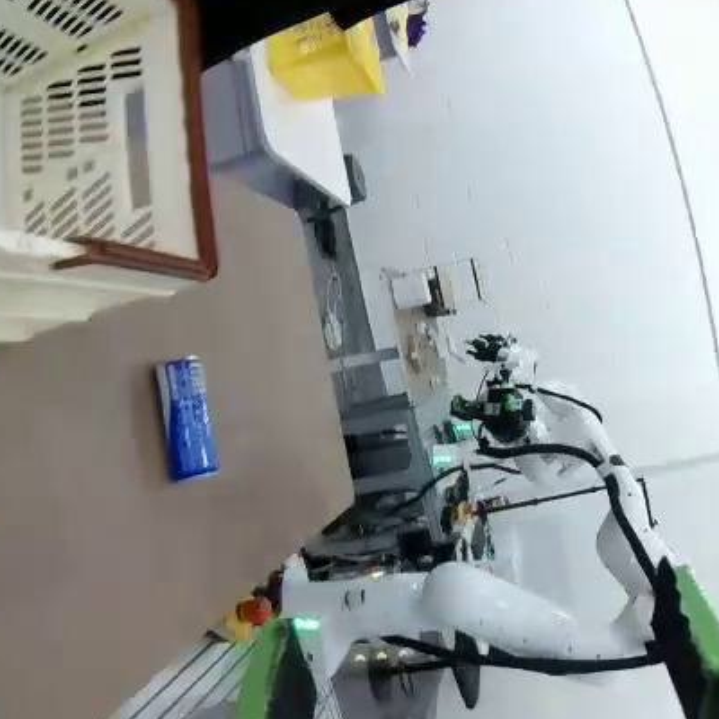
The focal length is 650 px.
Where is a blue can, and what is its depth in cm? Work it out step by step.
Position in the image: (191, 446)
Edge pixels: (177, 360), (195, 477)
Apparent size = sqrt((195 - 177)**2 + (477 - 360)**2) = 118 px
Real size ~ 12.9 cm
Depth = focal length * real size / apparent size = 650 * 12.9 / 118 = 71.1 cm
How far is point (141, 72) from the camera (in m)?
0.429
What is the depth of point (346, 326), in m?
4.252
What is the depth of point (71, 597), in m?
0.488
